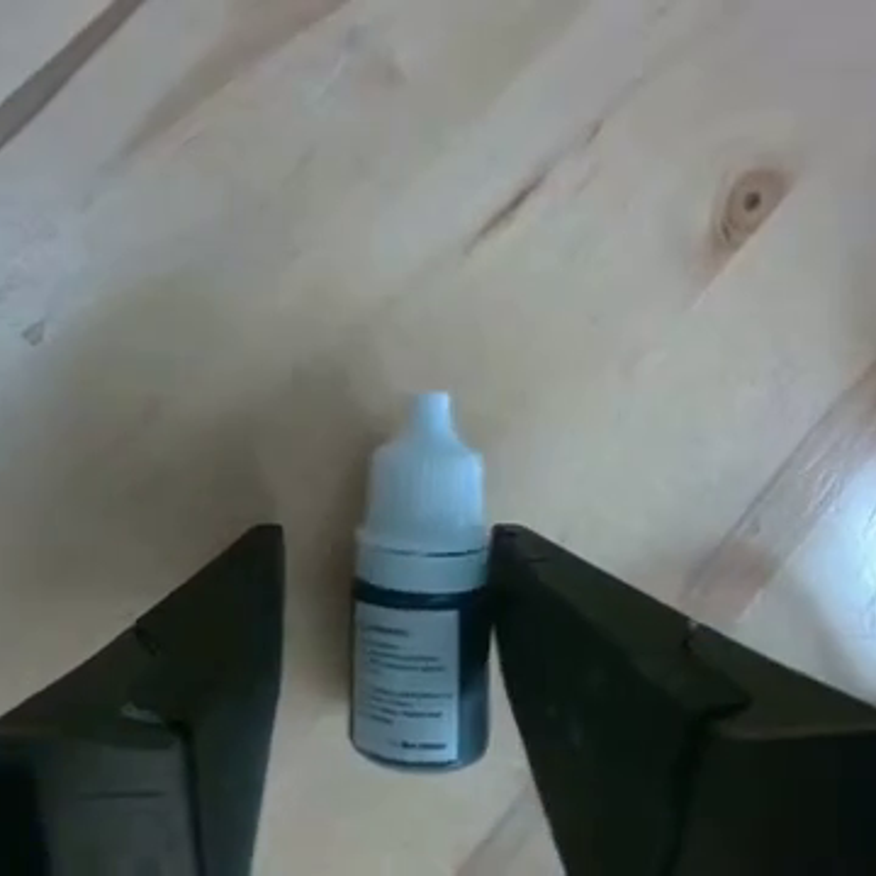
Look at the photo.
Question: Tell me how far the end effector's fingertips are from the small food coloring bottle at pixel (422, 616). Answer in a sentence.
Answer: The small food coloring bottle at pixel (422, 616) lies roughly 1.2 centimetres from the fingertips.

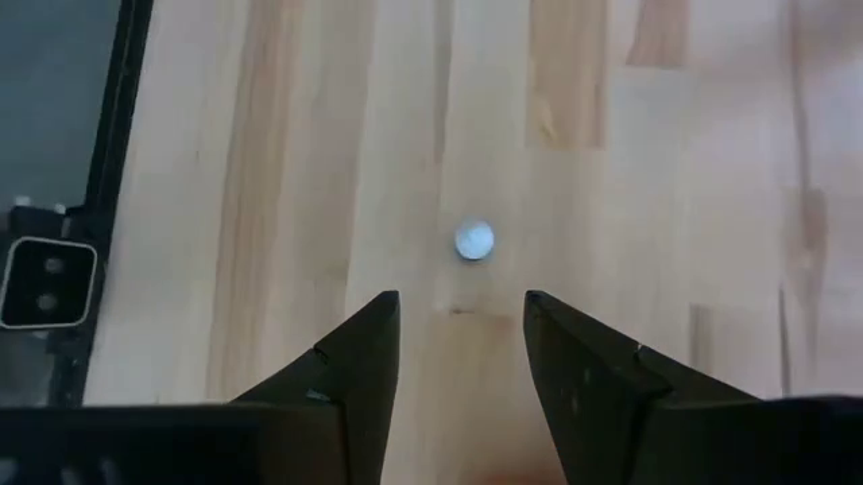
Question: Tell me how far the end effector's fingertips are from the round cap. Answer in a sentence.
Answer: The round cap lies roughly 12.4 centimetres from the fingertips.

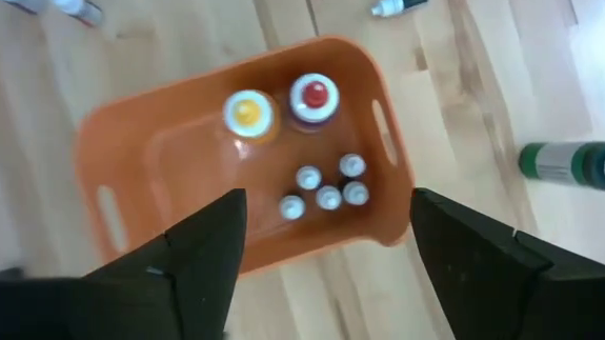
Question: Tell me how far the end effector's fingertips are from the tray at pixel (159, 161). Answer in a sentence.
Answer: The tray lies roughly 22.5 centimetres from the fingertips.

